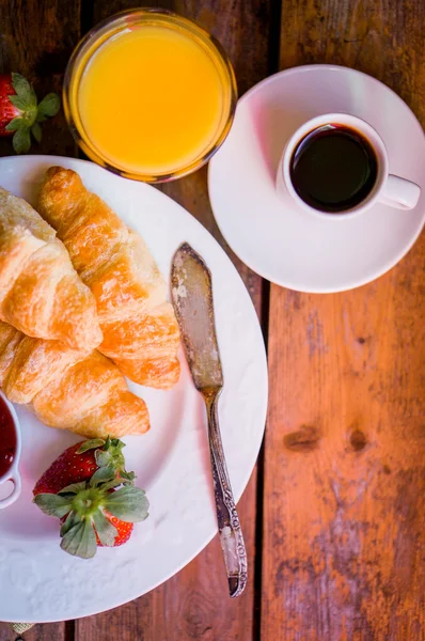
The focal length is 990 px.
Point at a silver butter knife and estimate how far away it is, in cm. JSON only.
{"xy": [209, 387], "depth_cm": 51.1}
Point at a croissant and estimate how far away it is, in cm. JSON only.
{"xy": [115, 280], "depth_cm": 48.0}
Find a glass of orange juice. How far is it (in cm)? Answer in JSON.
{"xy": [148, 94], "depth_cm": 47.5}
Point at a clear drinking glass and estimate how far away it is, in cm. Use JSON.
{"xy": [112, 32], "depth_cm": 47.7}
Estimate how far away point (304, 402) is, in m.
0.54
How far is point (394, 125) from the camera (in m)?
0.50
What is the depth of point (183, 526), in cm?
51.1
